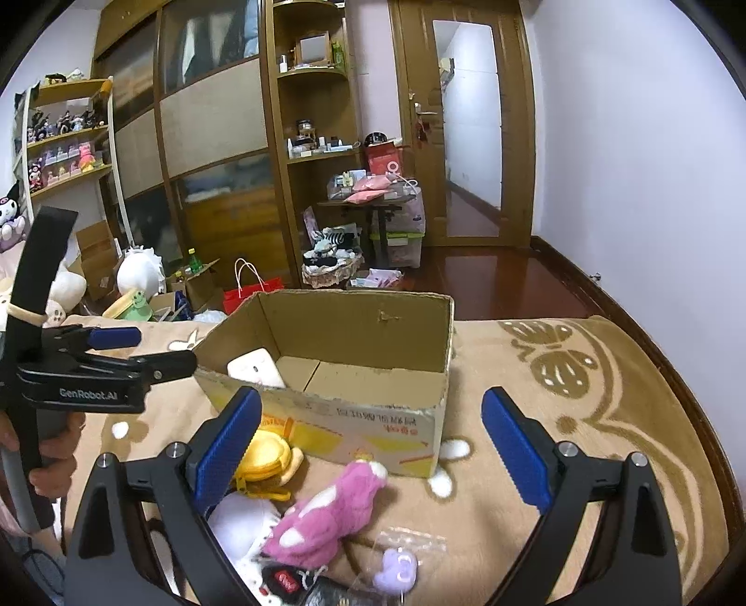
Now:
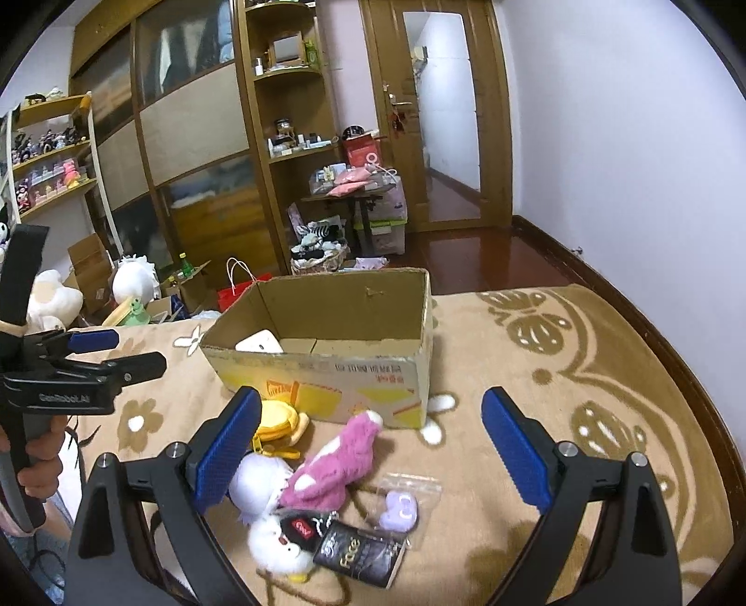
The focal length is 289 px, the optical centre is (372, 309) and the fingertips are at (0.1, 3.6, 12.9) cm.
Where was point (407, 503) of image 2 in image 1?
[406, 564]
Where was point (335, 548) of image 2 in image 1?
[321, 604]
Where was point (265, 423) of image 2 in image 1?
[253, 462]
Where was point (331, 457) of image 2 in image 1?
[325, 511]
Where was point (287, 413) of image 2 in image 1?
[279, 450]
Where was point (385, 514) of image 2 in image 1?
[381, 574]
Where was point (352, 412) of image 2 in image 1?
[353, 455]
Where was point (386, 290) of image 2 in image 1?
[403, 316]
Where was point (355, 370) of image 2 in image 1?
[360, 417]
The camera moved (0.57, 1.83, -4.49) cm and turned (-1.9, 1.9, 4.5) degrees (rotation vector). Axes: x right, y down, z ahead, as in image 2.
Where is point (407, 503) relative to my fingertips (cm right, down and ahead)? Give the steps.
Match in image 1: (406, 564)
Lens distortion: too large to triangulate
Depth: about 20.0 cm
Right of the camera: about 3.0 cm
Down from the camera: about 16.2 cm
From the fingertips = (right, down, depth) - fingertips = (3.0, 16.2, 20.0) - (0.1, 3.6, 12.9) = (2.9, 12.6, 7.1) cm
Would the fingertips close on that exact spot? no
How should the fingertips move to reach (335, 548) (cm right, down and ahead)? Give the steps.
Match in image 1: (321, 604)
Lens distortion: too large to triangulate
Depth: about 16.8 cm
Right of the camera: about -2.9 cm
Down from the camera: about 18.8 cm
From the fingertips = (right, down, depth) - fingertips = (-2.9, 18.8, 16.8) - (0.1, 3.6, 12.9) = (-3.0, 15.2, 3.9) cm
Would the fingertips close on that exact spot? no
